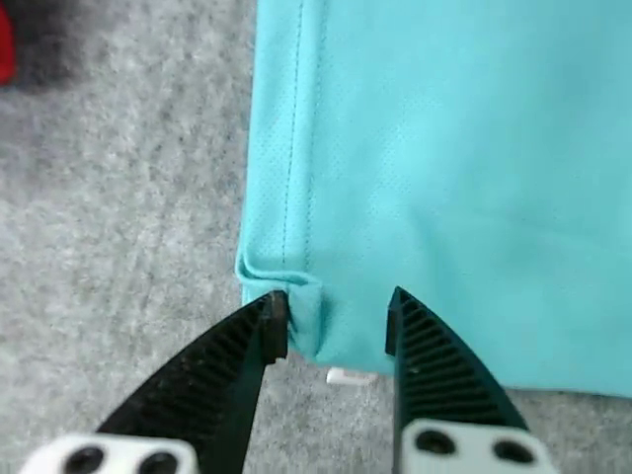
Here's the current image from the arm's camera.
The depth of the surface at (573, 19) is 5.3 in.
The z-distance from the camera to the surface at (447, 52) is 5.3 in.
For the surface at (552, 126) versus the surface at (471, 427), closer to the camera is the surface at (471, 427).
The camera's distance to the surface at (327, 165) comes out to 5.4 in.
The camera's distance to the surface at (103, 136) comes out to 5.5 in.
